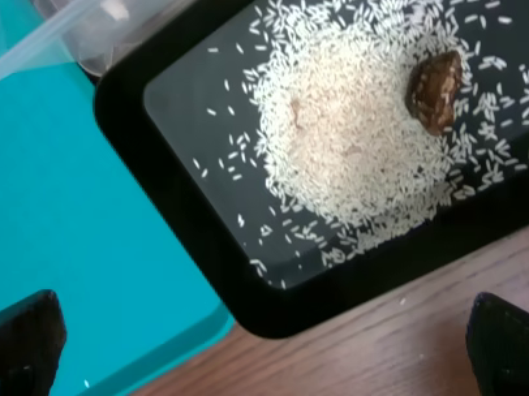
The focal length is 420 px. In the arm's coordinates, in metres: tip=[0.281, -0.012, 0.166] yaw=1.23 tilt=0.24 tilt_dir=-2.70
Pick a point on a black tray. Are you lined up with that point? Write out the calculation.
Black tray: at (274, 311)
Where the gripper would land: (313, 147)
Offset right in the picture ≈ -0.020 m
Offset up in the picture ≈ -0.108 m
Picture right, in the arm's axes = (cos(yaw), sin(yaw)) = (cos(1.23), sin(1.23)) = (0.334, 0.942)
Picture up, in the arm's axes = (-sin(yaw), cos(yaw)) = (-0.942, 0.334)
Move = offset right × picture right + offset up × picture up = -0.020 × (0.334, 0.942) + (-0.108) × (-0.942, 0.334) = (0.095, -0.055) m
Goal = tip + move = (0.281, -0.012) + (0.095, -0.055) = (0.376, -0.067) m
Length of the move = √(0.095² + (-0.055)²) = 0.110 m
Lined up (within 0.02 m)? 0.110 ≥ 0.02, so no
